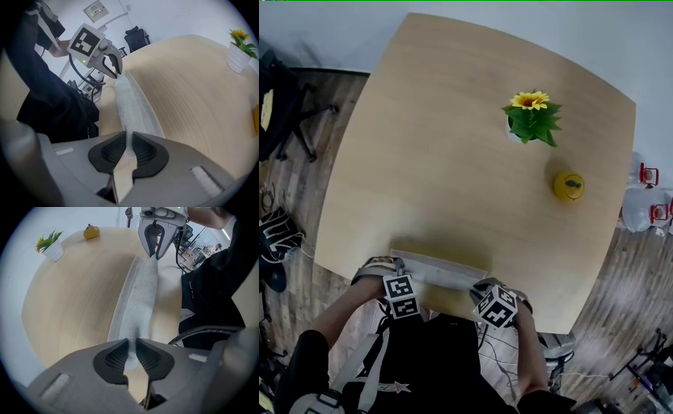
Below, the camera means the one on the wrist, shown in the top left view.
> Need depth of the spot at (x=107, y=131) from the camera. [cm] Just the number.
18.0
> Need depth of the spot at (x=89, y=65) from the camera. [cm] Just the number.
14.6
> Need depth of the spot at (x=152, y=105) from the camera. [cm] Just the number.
15.3
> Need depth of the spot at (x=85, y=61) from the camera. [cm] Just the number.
12.4
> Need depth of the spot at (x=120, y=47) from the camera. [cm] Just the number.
137.4
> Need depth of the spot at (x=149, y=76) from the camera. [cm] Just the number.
20.7
